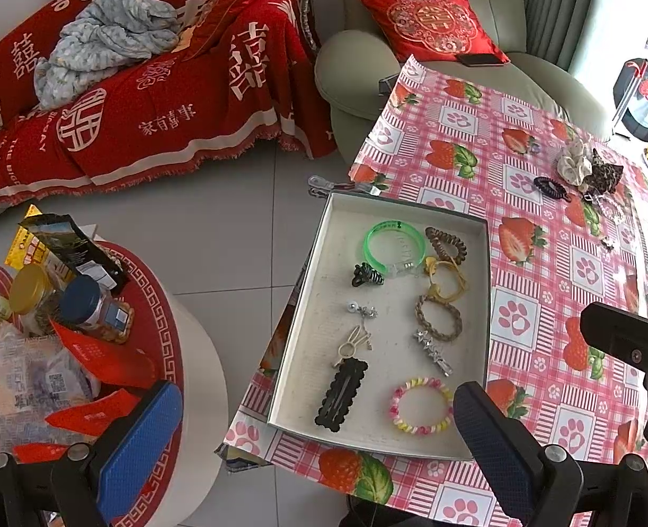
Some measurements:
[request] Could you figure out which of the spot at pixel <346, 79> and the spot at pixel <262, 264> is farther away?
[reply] the spot at pixel <262, 264>
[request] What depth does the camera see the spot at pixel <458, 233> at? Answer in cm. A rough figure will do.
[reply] 40 centimetres
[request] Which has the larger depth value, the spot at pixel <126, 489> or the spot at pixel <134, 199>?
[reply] the spot at pixel <134, 199>
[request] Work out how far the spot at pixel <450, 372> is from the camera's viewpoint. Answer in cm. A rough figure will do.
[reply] 32 centimetres
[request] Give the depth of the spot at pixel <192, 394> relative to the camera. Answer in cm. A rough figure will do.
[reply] 55 centimetres
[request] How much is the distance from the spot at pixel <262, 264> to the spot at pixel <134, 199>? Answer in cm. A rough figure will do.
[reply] 69 centimetres
